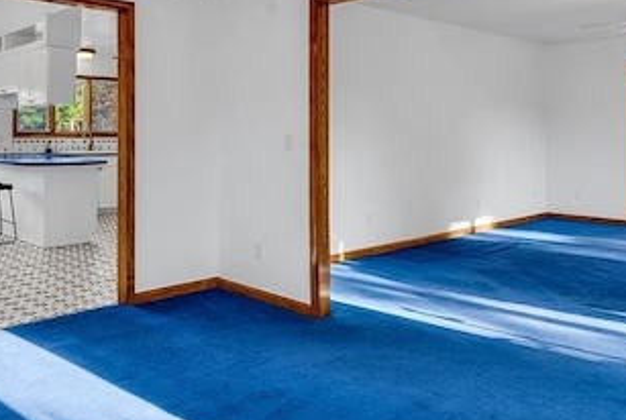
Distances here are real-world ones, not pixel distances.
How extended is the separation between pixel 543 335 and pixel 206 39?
10.1 ft

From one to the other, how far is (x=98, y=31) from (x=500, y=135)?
5756 mm

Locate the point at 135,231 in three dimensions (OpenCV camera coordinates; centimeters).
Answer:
(-131, 16, 433)

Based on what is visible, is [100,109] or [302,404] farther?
[100,109]

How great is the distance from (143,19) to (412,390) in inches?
117

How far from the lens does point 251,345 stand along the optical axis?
12.2 feet

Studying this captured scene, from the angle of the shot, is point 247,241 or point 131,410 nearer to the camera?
point 131,410

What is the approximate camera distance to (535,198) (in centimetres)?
972

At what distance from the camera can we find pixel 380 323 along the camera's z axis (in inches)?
171

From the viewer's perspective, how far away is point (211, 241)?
4945 millimetres

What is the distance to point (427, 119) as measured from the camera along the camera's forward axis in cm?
740

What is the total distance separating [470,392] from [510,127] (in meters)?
6.32

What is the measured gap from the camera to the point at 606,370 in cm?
377

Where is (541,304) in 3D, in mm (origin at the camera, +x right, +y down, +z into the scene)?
(1606, 656, 5053)

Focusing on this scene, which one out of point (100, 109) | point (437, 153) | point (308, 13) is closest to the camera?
point (308, 13)

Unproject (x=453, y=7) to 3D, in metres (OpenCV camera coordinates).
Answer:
(1.45, -2.19, 6.69)

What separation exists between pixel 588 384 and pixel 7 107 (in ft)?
24.5

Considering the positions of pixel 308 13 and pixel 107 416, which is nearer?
pixel 107 416

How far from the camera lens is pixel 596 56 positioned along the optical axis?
9.45m

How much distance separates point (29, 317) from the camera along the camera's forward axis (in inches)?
154

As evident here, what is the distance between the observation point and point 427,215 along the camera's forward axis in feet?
24.6

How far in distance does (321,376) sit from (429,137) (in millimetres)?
4638

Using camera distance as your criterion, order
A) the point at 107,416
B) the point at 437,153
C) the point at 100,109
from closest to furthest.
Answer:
the point at 107,416 → the point at 437,153 → the point at 100,109
